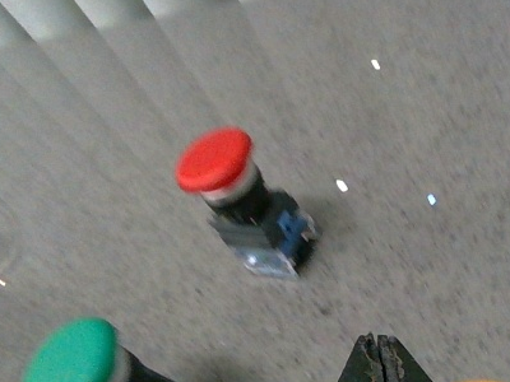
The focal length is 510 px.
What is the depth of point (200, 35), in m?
0.510
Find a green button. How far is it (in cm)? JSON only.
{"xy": [69, 371], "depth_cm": 17.2}
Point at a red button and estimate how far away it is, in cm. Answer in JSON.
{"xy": [213, 161], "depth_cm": 21.9}
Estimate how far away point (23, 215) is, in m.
0.421
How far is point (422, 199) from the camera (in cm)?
26.1
